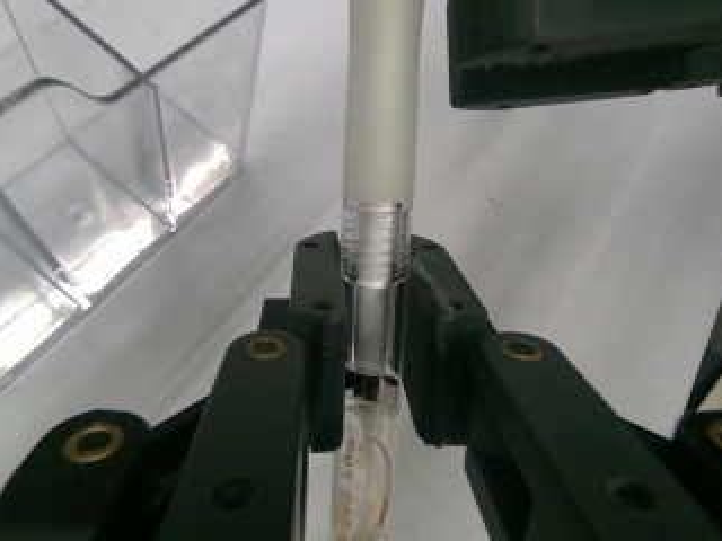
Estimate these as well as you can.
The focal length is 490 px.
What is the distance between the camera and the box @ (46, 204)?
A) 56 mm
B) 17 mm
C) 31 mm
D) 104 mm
D
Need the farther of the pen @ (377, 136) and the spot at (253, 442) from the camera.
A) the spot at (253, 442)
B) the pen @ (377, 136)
B
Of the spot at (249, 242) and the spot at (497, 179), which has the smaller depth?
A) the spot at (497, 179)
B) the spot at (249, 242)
B
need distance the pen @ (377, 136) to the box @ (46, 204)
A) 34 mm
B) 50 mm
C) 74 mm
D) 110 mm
C
